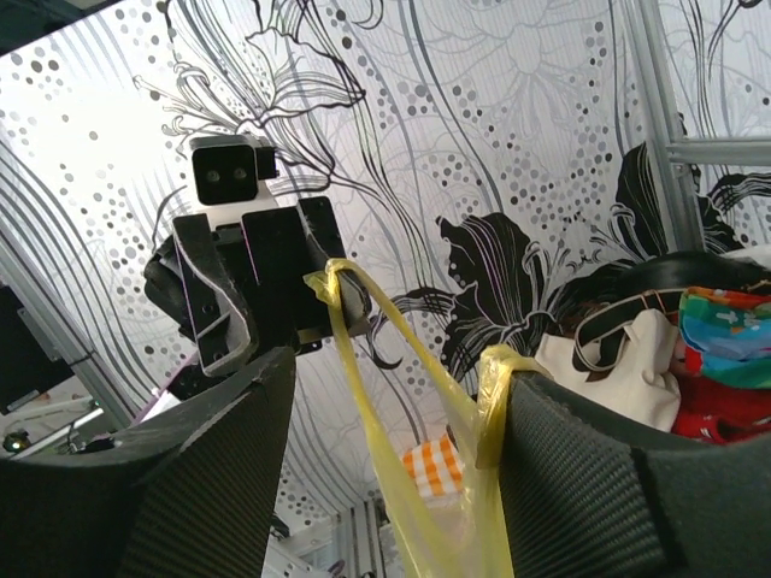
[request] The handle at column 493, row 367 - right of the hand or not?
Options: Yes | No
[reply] Yes
